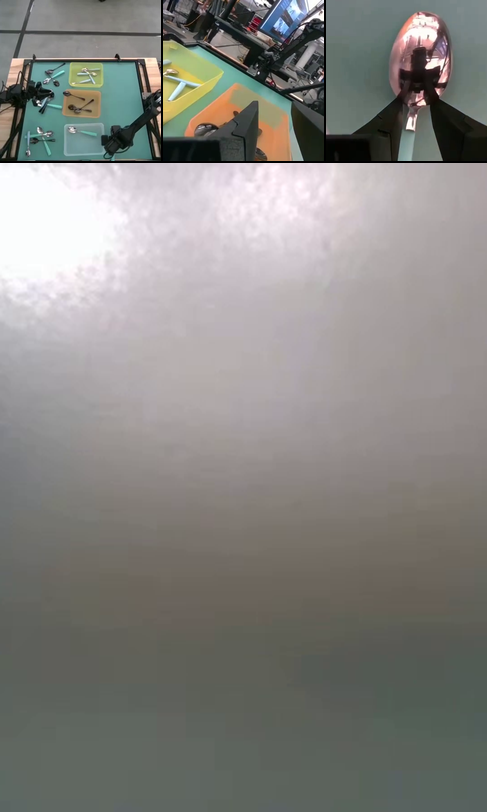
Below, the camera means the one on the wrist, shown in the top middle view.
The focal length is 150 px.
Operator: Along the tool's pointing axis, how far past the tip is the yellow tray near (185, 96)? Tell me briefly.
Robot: Looks like 0.168 m.
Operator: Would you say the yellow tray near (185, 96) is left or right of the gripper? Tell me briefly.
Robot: Confirmed: left.
